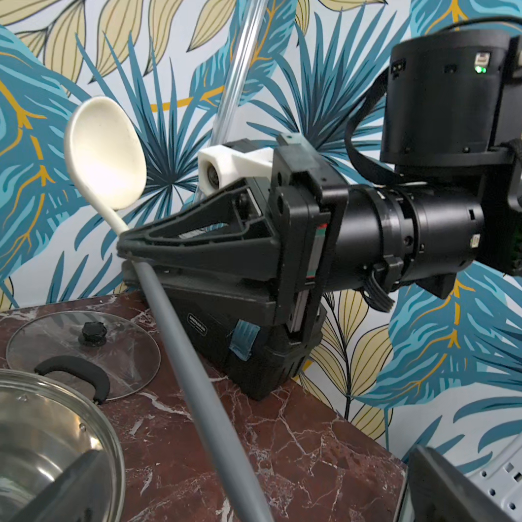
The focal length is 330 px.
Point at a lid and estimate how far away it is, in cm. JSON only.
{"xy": [116, 345], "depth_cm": 64.0}
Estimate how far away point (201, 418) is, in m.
0.112
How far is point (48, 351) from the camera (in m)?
0.561
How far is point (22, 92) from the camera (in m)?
0.535
